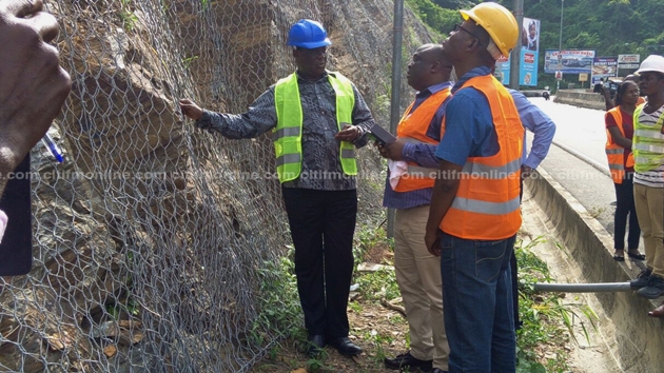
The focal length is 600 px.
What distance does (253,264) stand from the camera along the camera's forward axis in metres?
3.88

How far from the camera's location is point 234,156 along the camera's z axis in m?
4.41

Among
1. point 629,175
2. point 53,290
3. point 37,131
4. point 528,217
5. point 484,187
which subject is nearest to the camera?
point 37,131

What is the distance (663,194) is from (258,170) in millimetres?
3033

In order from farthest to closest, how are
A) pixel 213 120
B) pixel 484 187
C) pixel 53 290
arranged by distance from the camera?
pixel 213 120, pixel 484 187, pixel 53 290

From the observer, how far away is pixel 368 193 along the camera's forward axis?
6.81 meters

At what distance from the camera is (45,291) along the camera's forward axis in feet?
7.47

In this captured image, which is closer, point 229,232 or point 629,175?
point 229,232

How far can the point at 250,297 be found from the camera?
370cm

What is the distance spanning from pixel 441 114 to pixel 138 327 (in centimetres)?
195

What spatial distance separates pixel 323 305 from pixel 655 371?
78.0 inches

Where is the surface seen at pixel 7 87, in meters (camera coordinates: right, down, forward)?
(-0.46, -0.14, 0.86)

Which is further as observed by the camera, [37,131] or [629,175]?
[629,175]

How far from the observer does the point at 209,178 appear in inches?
143

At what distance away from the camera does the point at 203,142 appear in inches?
146

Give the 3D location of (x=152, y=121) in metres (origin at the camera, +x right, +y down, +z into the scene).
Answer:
(-0.92, -0.33, 3.09)

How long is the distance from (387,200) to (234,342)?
1.23 meters

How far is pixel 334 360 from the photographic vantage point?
3.73 meters

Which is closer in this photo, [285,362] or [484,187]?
[484,187]

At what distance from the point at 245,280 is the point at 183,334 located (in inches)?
30.7

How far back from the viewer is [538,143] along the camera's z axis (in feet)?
13.7

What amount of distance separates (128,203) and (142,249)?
22 centimetres

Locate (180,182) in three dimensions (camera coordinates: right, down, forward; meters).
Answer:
(-0.81, -0.02, 3.25)
